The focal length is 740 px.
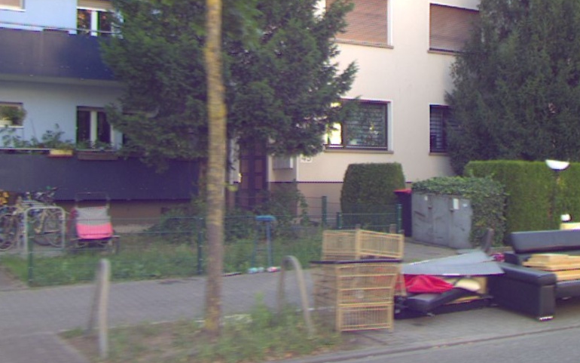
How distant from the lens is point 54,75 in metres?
17.8

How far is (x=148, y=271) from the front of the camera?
11124 millimetres

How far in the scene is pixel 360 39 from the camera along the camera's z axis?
21472mm

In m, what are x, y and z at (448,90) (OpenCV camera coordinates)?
(4.95, -2.75, 23.06)

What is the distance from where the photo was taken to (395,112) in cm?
2222

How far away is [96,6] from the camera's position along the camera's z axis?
1908 centimetres

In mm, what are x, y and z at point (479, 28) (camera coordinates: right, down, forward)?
(5554, -4309, 21598)

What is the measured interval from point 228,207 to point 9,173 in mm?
5147

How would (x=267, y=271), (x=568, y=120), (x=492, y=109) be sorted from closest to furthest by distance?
(x=267, y=271), (x=568, y=120), (x=492, y=109)

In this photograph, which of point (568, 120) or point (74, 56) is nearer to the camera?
point (74, 56)

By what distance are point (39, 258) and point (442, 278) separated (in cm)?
683

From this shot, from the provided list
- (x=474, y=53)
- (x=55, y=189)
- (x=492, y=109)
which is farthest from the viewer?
(x=474, y=53)

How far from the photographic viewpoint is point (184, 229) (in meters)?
15.3

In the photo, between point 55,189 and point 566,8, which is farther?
point 566,8

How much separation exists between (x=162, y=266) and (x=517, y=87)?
38.3 feet

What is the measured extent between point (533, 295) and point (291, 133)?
6.69 m

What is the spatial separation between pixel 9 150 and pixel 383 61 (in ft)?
35.5

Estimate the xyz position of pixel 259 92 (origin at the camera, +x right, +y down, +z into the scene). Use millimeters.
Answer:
(-549, -1529, 13208)

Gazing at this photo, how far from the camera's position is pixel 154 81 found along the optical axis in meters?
14.0

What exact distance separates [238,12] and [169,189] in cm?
1090

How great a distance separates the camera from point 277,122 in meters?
13.9

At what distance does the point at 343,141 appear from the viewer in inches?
846

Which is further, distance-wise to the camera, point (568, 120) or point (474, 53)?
point (474, 53)
